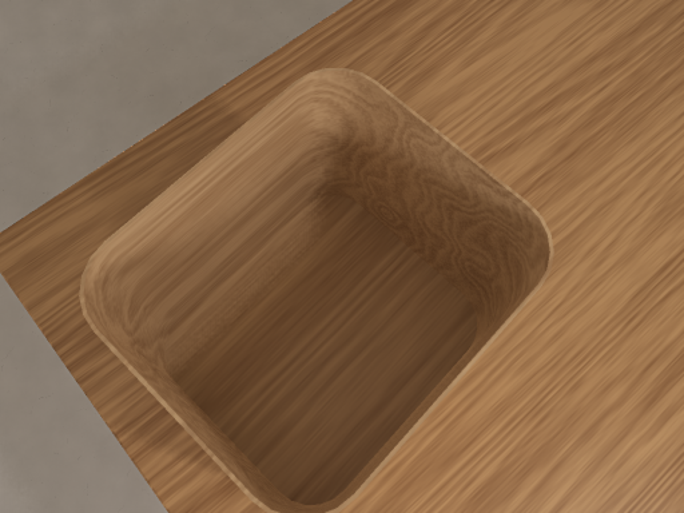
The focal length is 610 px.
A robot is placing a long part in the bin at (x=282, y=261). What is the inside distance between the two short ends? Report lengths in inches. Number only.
8.5
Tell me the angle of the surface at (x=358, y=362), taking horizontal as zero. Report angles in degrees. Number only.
0
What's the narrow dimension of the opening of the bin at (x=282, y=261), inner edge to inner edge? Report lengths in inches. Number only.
7.3
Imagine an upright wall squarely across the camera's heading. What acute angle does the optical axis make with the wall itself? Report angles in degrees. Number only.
20
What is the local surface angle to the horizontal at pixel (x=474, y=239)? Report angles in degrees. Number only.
90
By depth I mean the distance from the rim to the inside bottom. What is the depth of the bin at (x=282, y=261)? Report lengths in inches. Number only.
6.9
